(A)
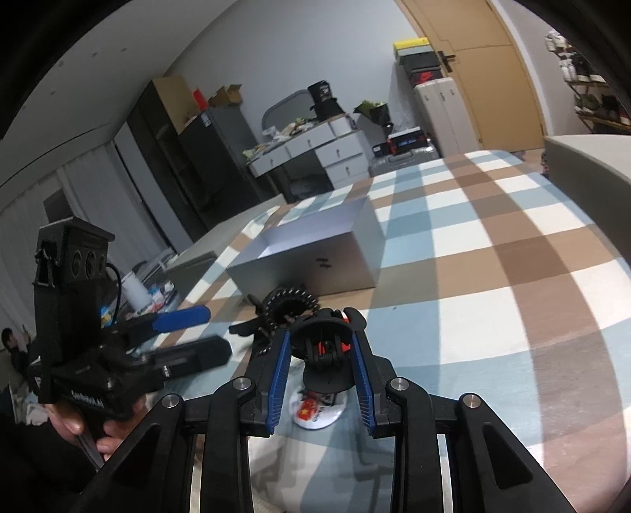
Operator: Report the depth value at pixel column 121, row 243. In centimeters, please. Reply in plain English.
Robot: I'd say 250.1 cm.
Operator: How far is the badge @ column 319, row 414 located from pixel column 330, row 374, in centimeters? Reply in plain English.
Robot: It's about 4.4 cm.
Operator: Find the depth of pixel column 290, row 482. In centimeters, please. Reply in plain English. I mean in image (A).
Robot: Approximately 10.9 cm.
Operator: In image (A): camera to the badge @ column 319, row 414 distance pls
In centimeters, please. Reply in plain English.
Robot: 14.3 cm or so.
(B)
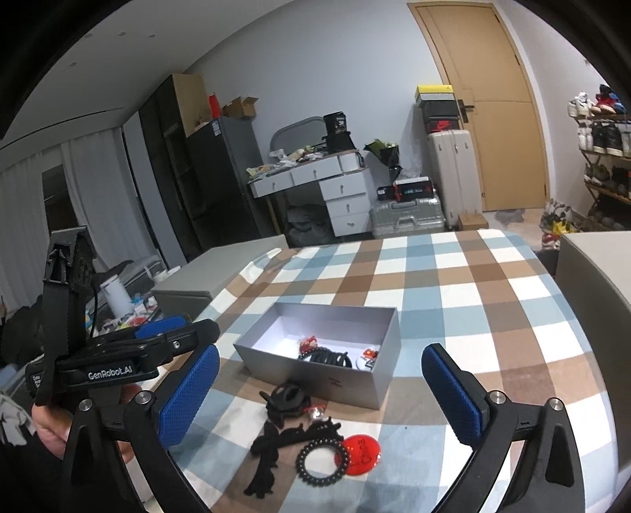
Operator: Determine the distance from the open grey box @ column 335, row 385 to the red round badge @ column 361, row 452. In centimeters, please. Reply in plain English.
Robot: ~7.4 cm
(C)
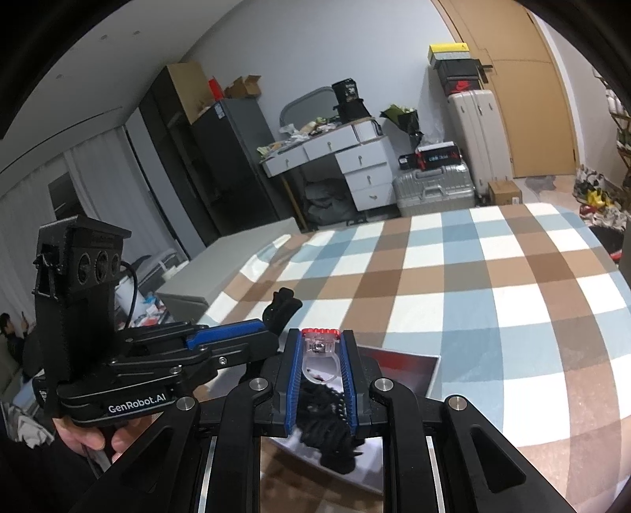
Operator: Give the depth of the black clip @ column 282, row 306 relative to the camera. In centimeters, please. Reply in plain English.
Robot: Roughly 15.7 cm.
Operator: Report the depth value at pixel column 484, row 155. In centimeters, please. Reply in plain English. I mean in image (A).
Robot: Approximately 41.7 cm.
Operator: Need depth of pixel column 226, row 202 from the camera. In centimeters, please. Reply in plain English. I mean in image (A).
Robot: That's 220.3 cm.
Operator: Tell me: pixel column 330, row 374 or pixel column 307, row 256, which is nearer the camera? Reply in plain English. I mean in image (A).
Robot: Pixel column 330, row 374, I think.
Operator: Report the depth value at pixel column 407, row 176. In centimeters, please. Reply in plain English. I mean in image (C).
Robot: I'd say 123.3 cm.
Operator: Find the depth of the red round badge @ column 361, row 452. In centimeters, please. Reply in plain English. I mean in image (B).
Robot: The red round badge @ column 361, row 452 sits about 17.2 cm away.
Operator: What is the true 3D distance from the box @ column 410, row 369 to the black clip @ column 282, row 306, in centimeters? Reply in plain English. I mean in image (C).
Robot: Close to 10.6 cm.
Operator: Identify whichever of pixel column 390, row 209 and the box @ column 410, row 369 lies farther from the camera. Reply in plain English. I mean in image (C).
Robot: That's pixel column 390, row 209.
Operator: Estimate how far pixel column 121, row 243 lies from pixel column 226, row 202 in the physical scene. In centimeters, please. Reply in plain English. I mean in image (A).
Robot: I'd say 186.2 cm.
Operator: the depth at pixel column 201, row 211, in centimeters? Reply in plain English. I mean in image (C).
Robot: The camera is 246.7 cm from pixel column 201, row 211.
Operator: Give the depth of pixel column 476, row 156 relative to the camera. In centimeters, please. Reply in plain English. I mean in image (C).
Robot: Roughly 112.2 cm.
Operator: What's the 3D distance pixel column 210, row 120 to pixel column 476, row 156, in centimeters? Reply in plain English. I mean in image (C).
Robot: They're about 206.7 cm apart.
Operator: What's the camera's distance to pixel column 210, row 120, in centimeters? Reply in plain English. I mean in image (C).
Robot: About 164.1 cm.
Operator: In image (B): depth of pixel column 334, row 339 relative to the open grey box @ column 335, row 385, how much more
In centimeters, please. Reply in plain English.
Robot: Looks like 11.0 cm.
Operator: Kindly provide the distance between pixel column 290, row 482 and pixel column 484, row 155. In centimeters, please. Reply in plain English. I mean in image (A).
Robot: 64.0 cm
